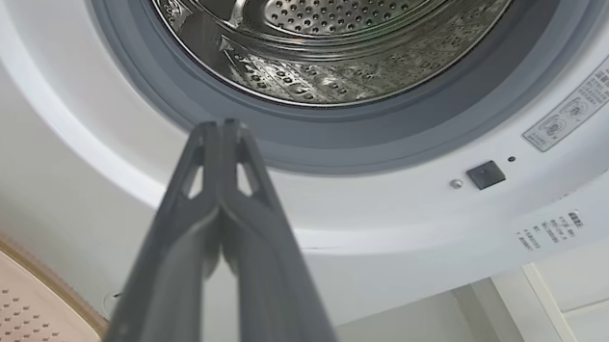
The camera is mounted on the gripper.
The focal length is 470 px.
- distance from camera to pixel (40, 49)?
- Estimated at 14 inches.
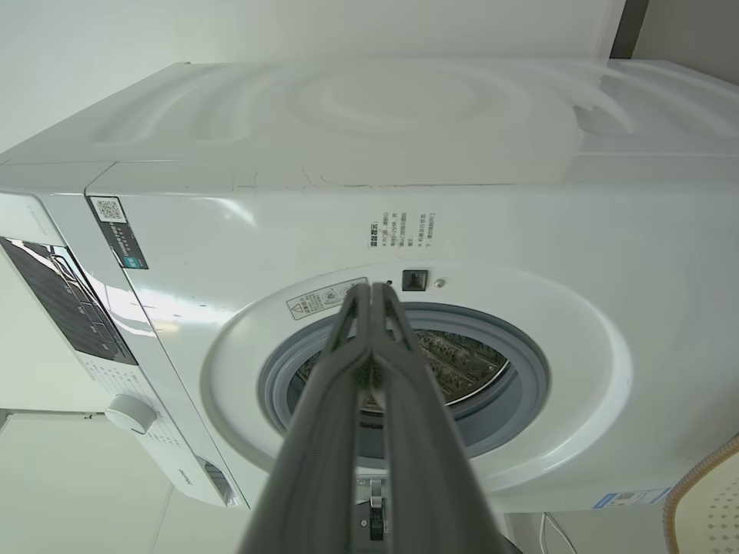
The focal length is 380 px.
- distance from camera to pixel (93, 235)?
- Estimated at 11 inches.
